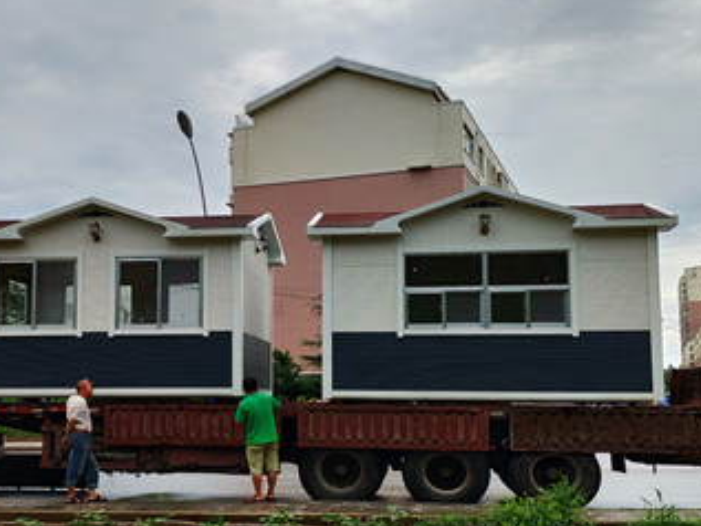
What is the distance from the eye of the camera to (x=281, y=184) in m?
40.6

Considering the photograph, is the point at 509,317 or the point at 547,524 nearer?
the point at 547,524

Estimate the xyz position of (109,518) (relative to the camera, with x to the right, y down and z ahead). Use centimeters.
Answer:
(-250, 266, 936)

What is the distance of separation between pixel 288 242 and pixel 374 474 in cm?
2747

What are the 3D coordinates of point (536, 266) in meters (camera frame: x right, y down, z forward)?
(2.79, 0.06, 14.56)

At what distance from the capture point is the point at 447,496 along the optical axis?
1332cm

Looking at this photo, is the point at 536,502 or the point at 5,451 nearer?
the point at 536,502

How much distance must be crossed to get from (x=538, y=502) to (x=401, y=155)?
30781mm

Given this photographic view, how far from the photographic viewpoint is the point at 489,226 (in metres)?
14.6

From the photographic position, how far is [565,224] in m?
14.5

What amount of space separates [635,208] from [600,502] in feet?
16.0

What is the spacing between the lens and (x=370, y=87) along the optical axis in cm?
4011

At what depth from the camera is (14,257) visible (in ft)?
48.8

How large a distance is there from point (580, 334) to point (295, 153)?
2764 cm

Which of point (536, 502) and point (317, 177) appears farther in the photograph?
point (317, 177)

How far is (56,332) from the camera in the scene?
14523 mm

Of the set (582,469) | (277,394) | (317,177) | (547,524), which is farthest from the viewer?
(317,177)

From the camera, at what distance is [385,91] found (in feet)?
131

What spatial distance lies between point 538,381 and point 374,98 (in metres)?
27.5

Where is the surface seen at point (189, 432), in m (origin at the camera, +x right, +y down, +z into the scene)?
(-2.40, 2.52, 13.58)

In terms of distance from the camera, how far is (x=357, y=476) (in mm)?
13584

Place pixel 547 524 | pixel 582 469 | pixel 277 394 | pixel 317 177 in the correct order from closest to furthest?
pixel 547 524
pixel 582 469
pixel 277 394
pixel 317 177

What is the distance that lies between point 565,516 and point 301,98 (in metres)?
33.3
